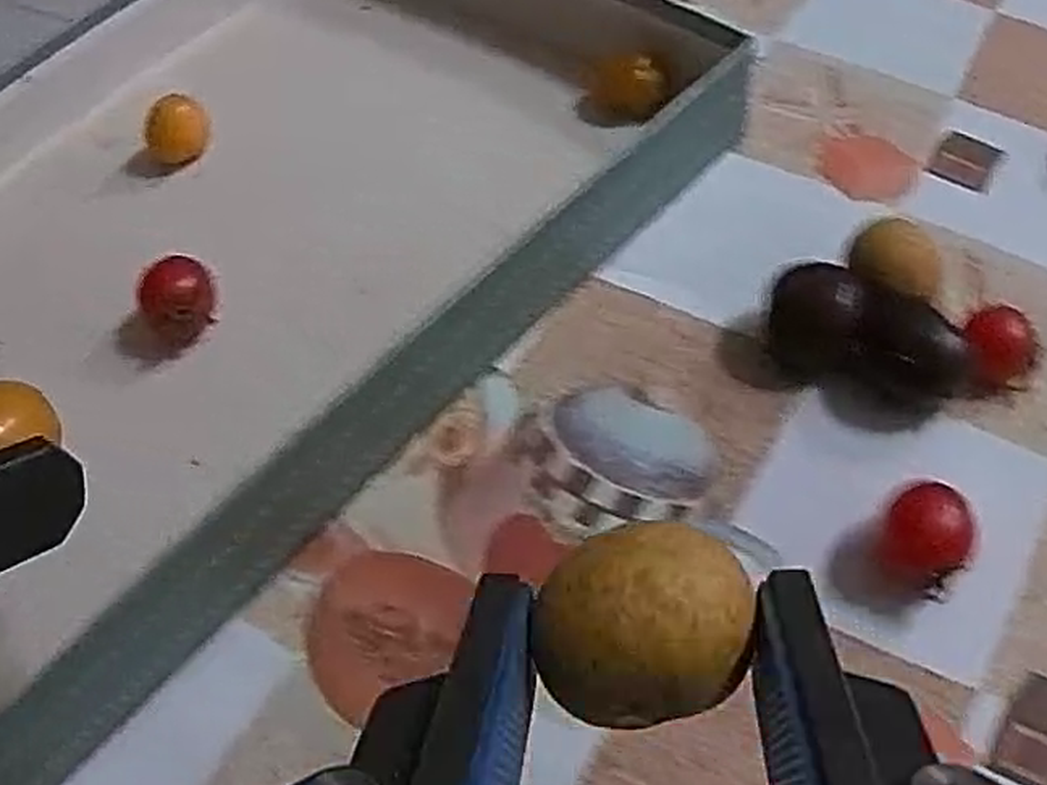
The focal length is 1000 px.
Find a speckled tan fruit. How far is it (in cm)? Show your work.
Position in the image: (640, 635)
Opposite edges: (534, 625), (750, 625)
Size in the image = 750 - 534 = 216 px
Physical size ~ 2.5 cm
Depth = focal length * physical size / size in the image = 1000 * 2.5 / 216 = 11.6 cm
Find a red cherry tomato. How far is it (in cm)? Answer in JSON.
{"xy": [999, 336], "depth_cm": 23.2}
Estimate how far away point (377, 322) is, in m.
0.252
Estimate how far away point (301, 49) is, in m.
0.332
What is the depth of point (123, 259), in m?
0.268
